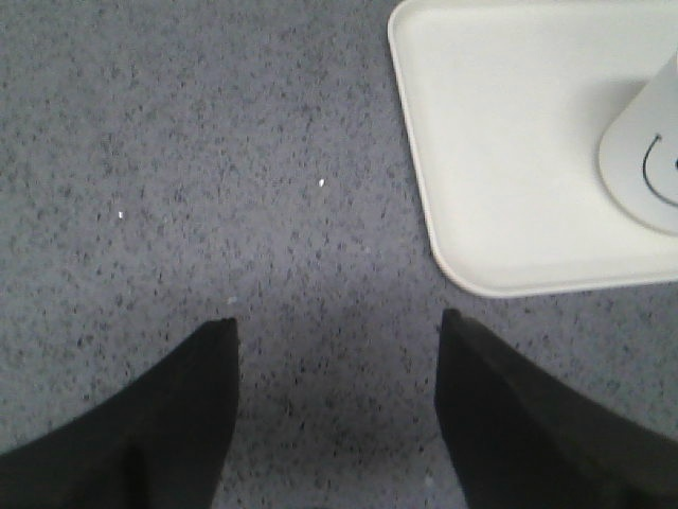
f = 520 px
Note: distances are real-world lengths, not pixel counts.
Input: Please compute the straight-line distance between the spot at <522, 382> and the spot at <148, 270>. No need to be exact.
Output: 23 cm.
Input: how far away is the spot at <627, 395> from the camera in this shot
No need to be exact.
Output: 26 cm.
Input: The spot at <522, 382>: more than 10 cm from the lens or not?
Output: No.
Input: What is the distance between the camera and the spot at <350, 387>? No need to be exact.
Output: 25 cm.
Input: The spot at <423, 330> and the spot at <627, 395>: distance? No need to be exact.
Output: 10 cm.
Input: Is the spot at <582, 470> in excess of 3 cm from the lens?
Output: Yes.
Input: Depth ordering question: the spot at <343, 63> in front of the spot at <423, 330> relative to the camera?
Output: No.
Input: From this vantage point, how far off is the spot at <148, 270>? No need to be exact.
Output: 27 cm.
